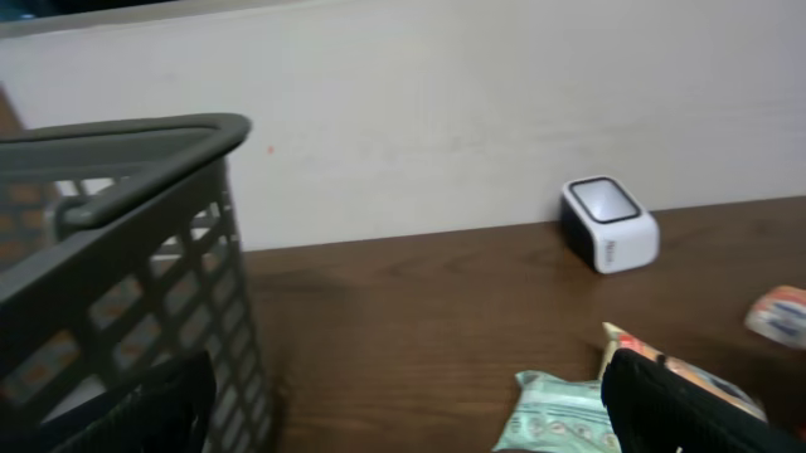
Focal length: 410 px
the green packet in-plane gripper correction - 11.6 cm right and 19.6 cm down
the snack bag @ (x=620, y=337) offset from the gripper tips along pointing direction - 19.3 cm
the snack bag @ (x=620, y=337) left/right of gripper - right
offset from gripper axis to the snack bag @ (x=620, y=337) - 17.8 cm right and 15.9 cm down
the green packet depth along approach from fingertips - 14.1 cm
